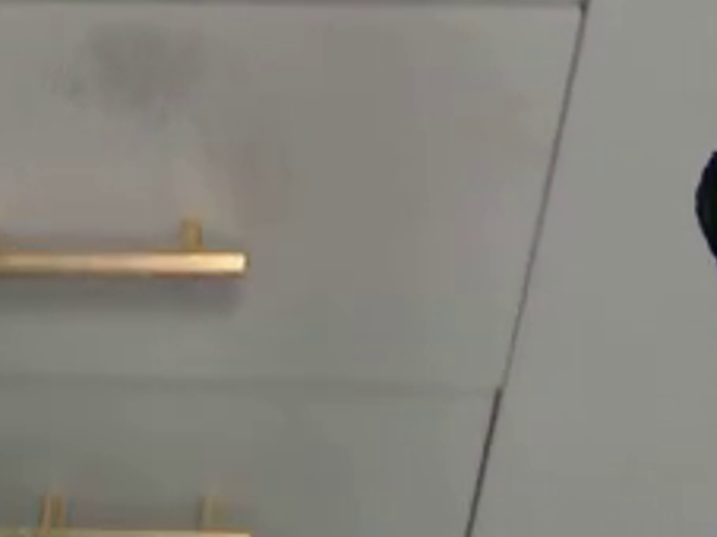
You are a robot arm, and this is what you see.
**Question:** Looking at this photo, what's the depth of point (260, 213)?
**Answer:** Depth: 490 mm.

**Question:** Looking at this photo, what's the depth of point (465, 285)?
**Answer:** Depth: 531 mm.

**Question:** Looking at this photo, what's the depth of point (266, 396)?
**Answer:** Depth: 590 mm.

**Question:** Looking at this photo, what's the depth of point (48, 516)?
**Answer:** Depth: 655 mm.

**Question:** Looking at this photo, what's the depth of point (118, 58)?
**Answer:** Depth: 424 mm.

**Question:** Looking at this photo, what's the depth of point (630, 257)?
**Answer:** Depth: 523 mm.

